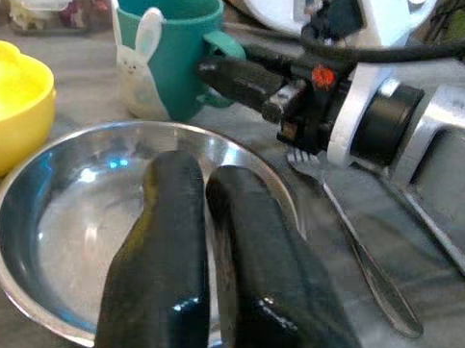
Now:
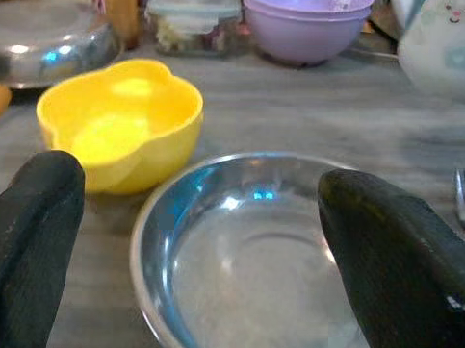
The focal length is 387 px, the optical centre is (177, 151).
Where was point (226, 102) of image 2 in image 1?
[88, 78]
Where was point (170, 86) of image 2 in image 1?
[21, 65]
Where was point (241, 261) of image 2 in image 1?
[104, 225]
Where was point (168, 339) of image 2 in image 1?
[28, 306]
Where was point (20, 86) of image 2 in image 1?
out of view
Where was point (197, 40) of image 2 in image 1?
[55, 18]
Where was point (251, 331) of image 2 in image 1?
hidden
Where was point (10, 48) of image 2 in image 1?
out of view
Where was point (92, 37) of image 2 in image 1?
out of view
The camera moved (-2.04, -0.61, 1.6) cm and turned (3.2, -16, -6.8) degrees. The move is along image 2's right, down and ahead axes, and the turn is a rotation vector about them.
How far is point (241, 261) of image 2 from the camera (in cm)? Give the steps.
Match in image 1: (104, 225)
Lens distortion: small
Corrected for the turn = (104, 225) rotated by (-3.2, 16, 6.8) degrees = (203, 244)
Parallax in x = 203 - 241 = -38 px
Pixels from centre = 203 - 177 = 26 px
Depth = (focal length * move right - pixels from centre * move ahead) / parallax = (387 * (-2.04) - 26 * 1.6) / (-38) = (-789.48 - 41.6) / (-38) = -831.08 / (-38) = 21.9 cm
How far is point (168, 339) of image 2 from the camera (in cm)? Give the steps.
Match in image 1: (28, 306)
Lens distortion: small
Corrected for the turn = (28, 306) rotated by (-3.2, 16, 6.8) degrees = (123, 308)
Parallax in x = 123 - 168 = -45 px
Pixels from centre = 123 - 177 = -54 px
Depth = (focal length * move right - pixels from centre * move ahead) / parallax = (387 * (-2.04) - (-54) * 1.6) / (-45) = (-789.48 - (-86.4)) / (-45) = -703.08 / (-45) = 15.6 cm
